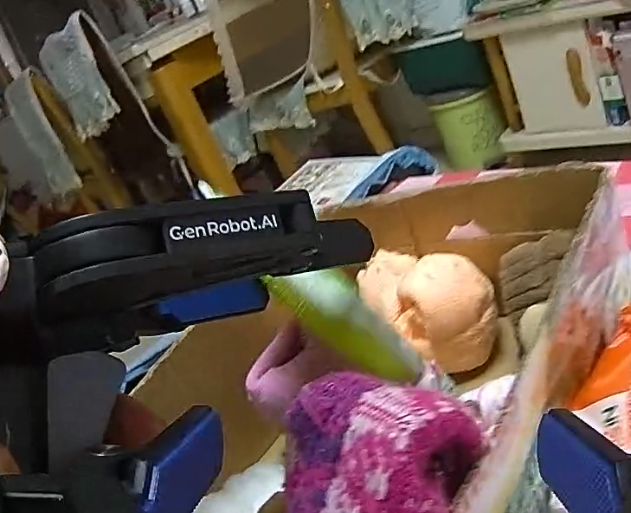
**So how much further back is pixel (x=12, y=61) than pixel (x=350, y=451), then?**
Pixel (x=12, y=61) is farther by 145.2 inches.

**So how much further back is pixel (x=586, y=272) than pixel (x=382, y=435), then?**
Pixel (x=586, y=272) is farther by 3.8 inches.

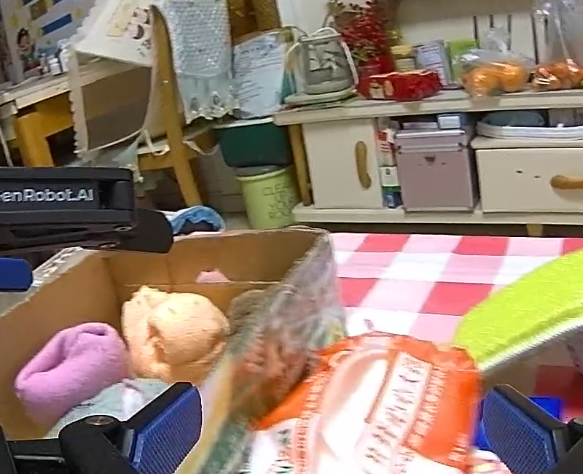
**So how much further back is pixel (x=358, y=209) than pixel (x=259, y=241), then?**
Pixel (x=358, y=209) is farther by 47.3 inches.

